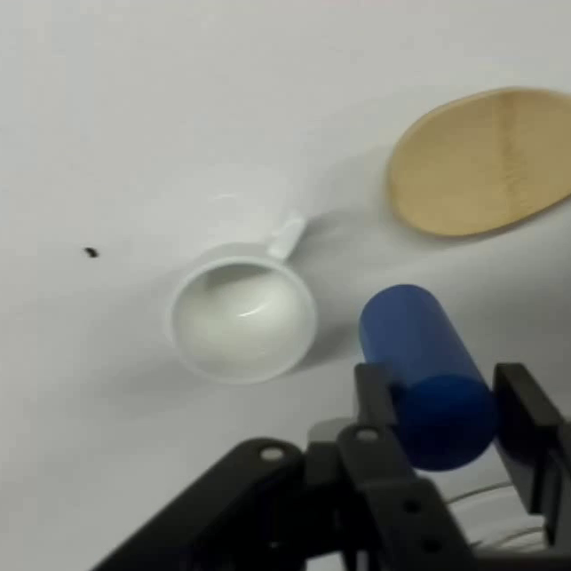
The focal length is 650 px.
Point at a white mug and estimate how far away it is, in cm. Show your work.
Location: (240, 322)
Endpoints: (172, 342), (305, 286)
Size in pixels = √((305 - 172)² + (342 - 286)²) = 144 px
True size ≈ 6.6 cm
Depth = focal length · true size / size in pixels = 650 · 6.6 / 144 = 29.8 cm
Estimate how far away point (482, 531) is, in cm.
41.0
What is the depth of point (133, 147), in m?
0.28
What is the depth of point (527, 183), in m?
0.28
